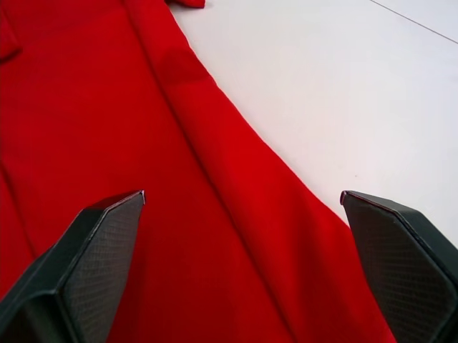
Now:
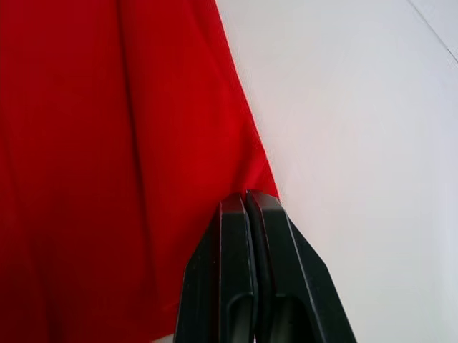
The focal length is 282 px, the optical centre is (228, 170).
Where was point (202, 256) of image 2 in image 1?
on the gripper
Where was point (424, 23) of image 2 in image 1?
[415, 23]
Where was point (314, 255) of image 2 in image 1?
on the gripper
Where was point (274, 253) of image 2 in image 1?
on the gripper
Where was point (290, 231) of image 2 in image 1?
on the gripper
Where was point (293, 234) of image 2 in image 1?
on the gripper
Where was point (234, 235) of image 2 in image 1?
on the gripper
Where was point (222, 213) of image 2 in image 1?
on the gripper
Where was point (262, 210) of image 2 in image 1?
on the gripper
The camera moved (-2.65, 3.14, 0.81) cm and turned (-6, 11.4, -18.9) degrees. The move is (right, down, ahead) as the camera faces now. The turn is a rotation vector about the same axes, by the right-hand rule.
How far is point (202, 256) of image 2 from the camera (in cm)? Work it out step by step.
Same point in image 1: it moves with the camera, so can't triangulate
Depth ≈ 6.3 cm
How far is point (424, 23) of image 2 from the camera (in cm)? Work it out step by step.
Same point in image 1: (415, 23)
Lens distortion: too large to triangulate
Depth ≈ 24.3 cm
